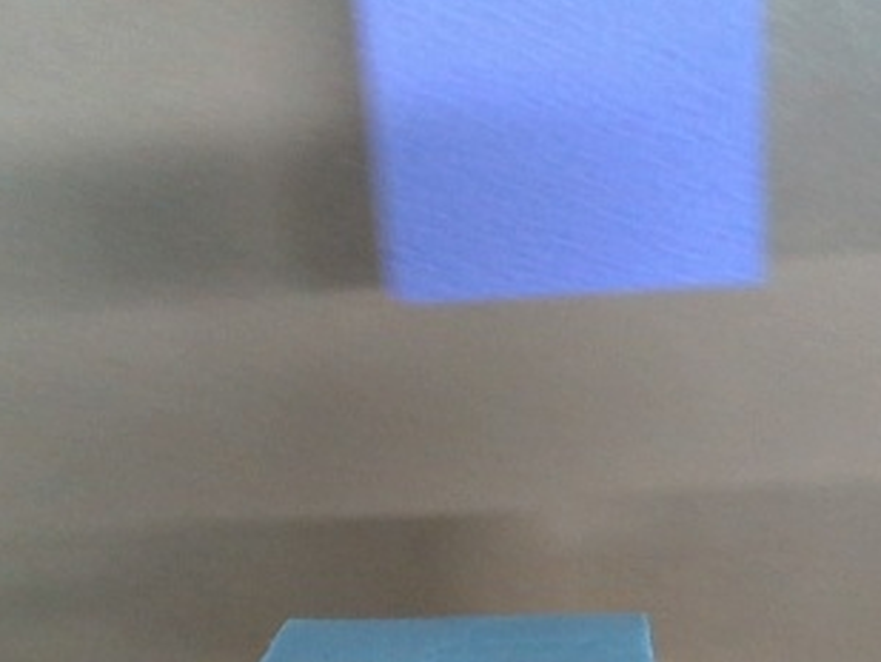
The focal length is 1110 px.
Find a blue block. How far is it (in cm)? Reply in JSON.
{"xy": [563, 38], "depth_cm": 15.9}
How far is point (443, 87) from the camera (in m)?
0.163
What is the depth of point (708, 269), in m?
0.170
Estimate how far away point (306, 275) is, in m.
0.237
